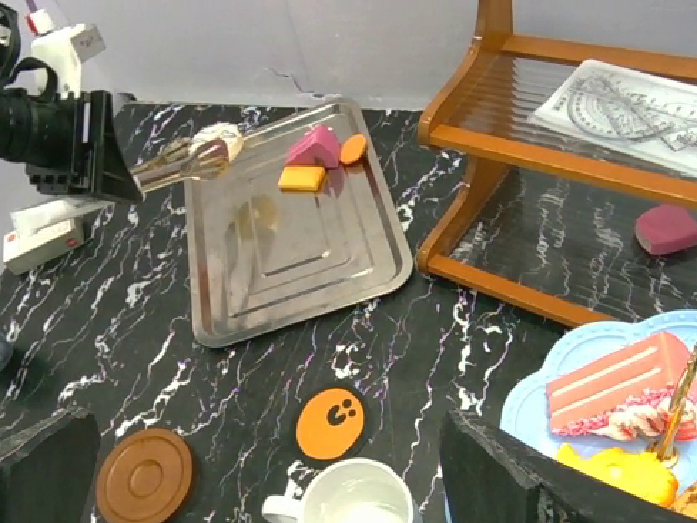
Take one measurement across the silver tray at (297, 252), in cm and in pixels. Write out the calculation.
Physical size ≈ 25.6 cm
Edges: (189, 254), (387, 188)
Size in the image = sqrt((387 - 189)^2 + (254 - 188)^2) = 209 px
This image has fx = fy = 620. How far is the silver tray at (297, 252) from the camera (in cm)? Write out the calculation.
Distance from the camera = focal length * physical size / size in the image = 620 * 25.6 / 209 = 75.9 cm
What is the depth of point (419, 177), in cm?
73.6
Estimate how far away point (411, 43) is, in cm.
74.4
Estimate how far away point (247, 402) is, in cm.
65.0
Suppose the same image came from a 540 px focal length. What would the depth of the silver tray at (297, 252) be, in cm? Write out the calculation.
Distance from the camera = focal length * physical size / size in the image = 540 * 25.6 / 209 = 66.1 cm
